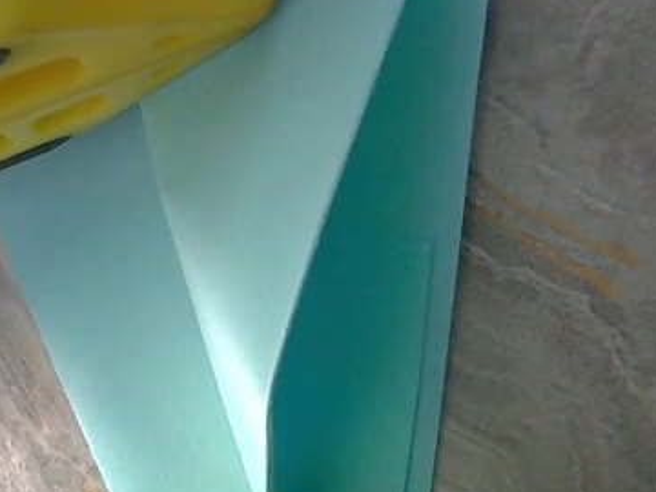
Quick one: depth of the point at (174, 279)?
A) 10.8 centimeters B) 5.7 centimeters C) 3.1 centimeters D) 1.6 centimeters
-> A
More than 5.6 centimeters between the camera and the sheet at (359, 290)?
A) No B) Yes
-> B
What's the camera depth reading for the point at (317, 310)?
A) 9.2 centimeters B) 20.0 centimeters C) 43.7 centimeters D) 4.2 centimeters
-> A
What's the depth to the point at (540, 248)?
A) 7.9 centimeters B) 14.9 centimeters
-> A
